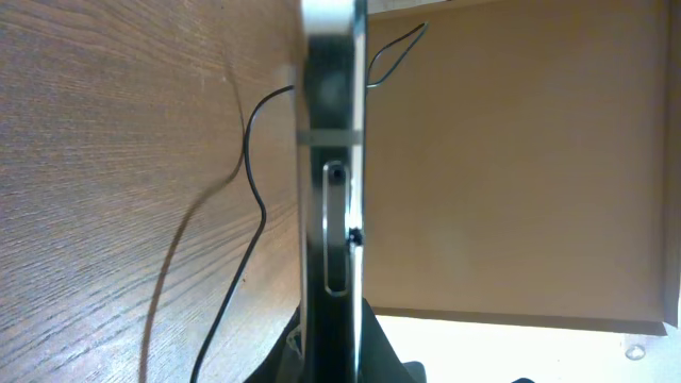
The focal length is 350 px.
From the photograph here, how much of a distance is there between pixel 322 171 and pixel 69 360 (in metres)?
0.190

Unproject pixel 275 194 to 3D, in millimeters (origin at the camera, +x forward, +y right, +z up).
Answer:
(440, -84, -2)

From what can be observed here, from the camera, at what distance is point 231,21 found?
35.1cm

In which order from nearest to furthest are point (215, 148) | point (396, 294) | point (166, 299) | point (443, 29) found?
point (166, 299), point (215, 148), point (443, 29), point (396, 294)

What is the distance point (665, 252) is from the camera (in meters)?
0.805

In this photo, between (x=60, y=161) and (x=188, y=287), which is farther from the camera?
(x=188, y=287)

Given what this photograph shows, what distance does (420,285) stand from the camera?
0.929 metres

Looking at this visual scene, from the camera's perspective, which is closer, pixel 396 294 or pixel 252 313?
pixel 252 313

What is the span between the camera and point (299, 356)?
0.063 metres

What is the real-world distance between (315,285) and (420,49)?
2.823 feet

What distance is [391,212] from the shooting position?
907 millimetres

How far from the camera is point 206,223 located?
28.9 centimetres

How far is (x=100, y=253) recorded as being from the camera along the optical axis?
18.8cm

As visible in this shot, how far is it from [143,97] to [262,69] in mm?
216

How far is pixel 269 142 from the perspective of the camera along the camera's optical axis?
17.10 inches

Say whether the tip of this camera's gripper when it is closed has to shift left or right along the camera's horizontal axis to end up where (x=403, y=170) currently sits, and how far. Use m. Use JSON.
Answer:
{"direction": "right", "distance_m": 0.160}

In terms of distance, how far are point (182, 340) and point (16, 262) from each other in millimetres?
132

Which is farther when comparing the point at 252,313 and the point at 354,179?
the point at 252,313

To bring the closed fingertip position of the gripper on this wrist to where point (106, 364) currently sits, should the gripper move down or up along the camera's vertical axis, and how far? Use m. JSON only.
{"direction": "down", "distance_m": 0.061}

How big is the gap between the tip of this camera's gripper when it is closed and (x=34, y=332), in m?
0.152

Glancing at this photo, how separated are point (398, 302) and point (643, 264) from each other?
0.596m

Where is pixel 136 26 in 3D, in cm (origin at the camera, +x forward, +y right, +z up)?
(22.3, -13.3, 10.9)

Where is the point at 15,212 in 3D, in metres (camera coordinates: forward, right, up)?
(0.149, -0.142, -0.009)

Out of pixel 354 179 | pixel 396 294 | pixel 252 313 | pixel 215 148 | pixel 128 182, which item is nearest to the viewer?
pixel 354 179

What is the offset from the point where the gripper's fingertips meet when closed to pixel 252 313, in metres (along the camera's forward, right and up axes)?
(0.267, -0.092, -0.094)

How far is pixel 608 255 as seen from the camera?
82.9 cm

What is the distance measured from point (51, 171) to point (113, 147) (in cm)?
4.0
